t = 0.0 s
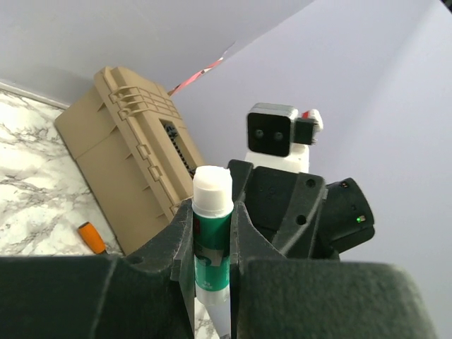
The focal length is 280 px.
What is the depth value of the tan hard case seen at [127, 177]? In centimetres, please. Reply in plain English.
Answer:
From the lens, the tan hard case seen at [127, 177] is about 58.3 cm away.
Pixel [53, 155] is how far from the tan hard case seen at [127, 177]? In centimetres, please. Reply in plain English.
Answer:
The actual distance between the tan hard case seen at [127, 177] and pixel [53, 155] is close to 16.6 cm.
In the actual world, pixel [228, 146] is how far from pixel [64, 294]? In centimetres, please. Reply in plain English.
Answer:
The 3D distance between pixel [228, 146] and pixel [64, 294] comes to 82.3 cm.
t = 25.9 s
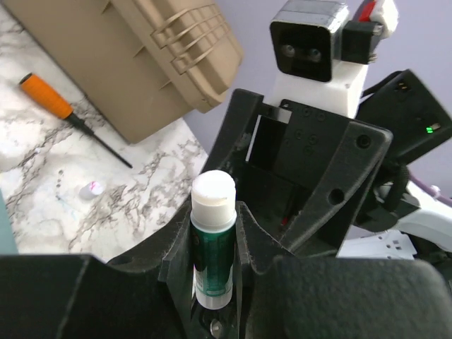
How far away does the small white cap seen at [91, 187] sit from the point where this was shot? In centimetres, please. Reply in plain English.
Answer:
From where the picture was taken, the small white cap seen at [91, 187] is about 35.9 cm away.
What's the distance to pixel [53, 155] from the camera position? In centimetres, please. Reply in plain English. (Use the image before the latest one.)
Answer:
Pixel [53, 155] has a depth from the camera of 58.0 cm.
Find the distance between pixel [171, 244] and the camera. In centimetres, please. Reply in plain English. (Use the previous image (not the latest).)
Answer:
Measured from the camera, pixel [171, 244] is 8.7 cm away.
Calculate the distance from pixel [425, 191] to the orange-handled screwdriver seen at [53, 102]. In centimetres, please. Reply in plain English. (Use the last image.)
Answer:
From pixel [425, 191] to the orange-handled screwdriver seen at [53, 102] it is 48.9 cm.
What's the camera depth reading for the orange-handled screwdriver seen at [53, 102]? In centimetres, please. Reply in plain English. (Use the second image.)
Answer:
The orange-handled screwdriver seen at [53, 102] is at a depth of 36.6 cm.
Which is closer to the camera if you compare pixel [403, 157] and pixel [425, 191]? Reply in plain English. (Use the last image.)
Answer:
Of the two, pixel [403, 157] and pixel [425, 191], the one nearest the camera is pixel [403, 157].
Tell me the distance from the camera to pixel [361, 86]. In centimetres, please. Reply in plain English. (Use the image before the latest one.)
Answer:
Relative to the camera, pixel [361, 86] sits at a depth of 74.6 cm.
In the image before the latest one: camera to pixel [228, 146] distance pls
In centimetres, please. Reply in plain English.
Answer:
Measured from the camera, pixel [228, 146] is 84.8 cm away.
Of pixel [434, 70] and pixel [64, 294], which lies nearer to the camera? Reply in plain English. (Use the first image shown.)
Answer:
Of the two, pixel [434, 70] and pixel [64, 294], the one nearest the camera is pixel [64, 294].
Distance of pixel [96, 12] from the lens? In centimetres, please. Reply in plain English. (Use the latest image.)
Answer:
The camera sees pixel [96, 12] at a depth of 35.6 cm.
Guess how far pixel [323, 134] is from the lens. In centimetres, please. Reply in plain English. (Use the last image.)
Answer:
The camera's distance to pixel [323, 134] comes out to 17.1 cm.
